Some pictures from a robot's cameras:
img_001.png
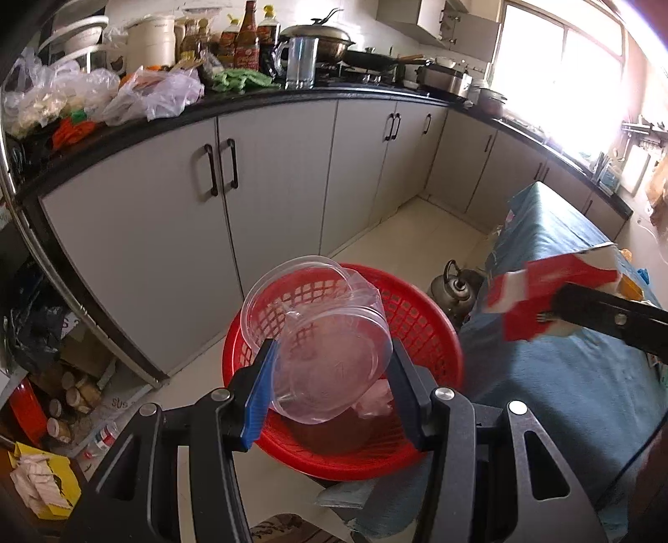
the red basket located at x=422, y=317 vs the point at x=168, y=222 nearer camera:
The red basket located at x=422, y=317
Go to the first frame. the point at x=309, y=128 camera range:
0.625 meters
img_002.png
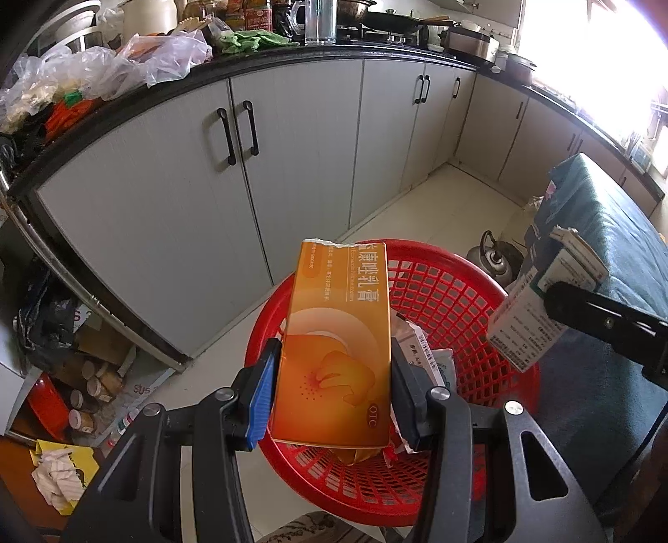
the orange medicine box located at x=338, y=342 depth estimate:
0.106 meters
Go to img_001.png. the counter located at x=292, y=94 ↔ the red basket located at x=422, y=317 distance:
0.583 meters
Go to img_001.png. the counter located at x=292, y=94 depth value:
0.505 meters
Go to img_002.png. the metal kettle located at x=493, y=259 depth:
0.861 meters
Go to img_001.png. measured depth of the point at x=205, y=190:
0.499 meters
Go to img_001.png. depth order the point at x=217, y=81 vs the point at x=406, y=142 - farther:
The point at x=406, y=142
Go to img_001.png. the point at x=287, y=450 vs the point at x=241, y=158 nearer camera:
The point at x=287, y=450
